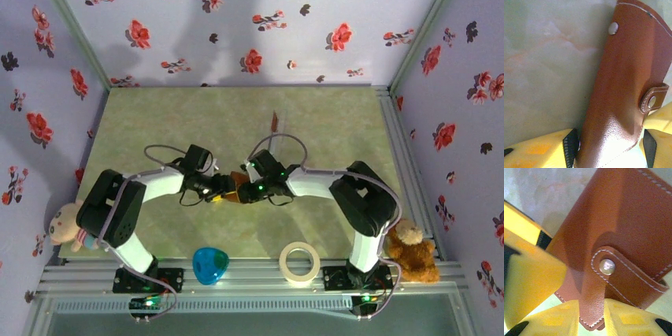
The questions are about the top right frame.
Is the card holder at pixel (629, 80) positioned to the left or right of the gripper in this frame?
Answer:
right
